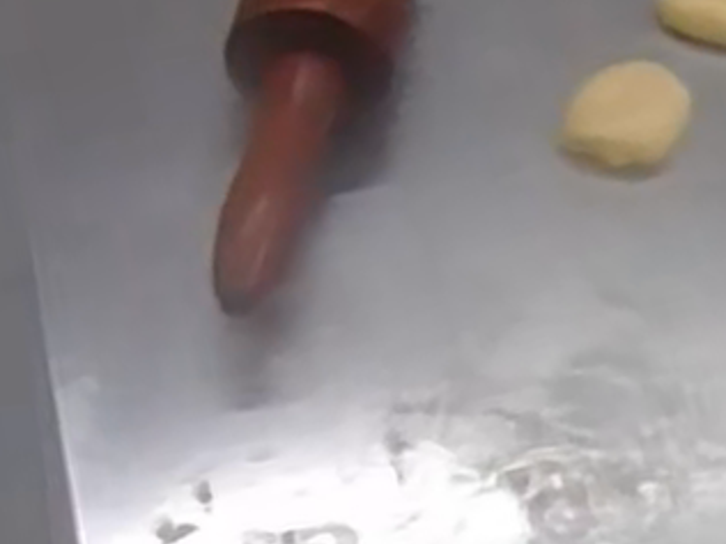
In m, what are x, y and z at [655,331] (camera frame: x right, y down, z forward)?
(0.096, 0.019, 0.552)

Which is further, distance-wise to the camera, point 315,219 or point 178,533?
point 315,219

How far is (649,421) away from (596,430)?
0.057ft

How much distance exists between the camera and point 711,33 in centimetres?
63.3

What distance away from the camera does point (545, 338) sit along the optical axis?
0.547 metres

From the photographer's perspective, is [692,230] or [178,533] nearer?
[178,533]

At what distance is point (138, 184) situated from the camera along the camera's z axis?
0.586 meters

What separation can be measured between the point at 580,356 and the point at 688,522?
0.065 m

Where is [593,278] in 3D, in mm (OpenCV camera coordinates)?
(77, 2, 562)

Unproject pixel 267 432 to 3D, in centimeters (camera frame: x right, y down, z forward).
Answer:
(-3.0, 5.0, 52.4)

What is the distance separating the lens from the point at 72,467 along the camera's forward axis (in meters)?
0.518

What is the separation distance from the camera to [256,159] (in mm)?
541

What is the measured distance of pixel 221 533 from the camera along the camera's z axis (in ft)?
1.653

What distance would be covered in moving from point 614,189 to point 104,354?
187 millimetres

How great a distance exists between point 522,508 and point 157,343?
0.130m

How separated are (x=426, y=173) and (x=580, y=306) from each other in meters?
0.076

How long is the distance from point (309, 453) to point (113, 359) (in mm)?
73

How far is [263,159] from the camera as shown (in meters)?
0.542

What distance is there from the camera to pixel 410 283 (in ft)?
1.827

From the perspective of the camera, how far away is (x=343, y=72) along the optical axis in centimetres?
58.1
